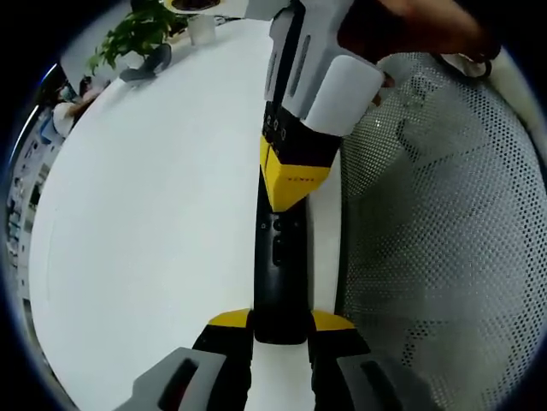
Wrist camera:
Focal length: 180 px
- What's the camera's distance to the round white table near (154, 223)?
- 14.8 cm
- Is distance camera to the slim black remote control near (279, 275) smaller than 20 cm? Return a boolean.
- True
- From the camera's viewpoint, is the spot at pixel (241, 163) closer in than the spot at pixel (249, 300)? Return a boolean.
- False
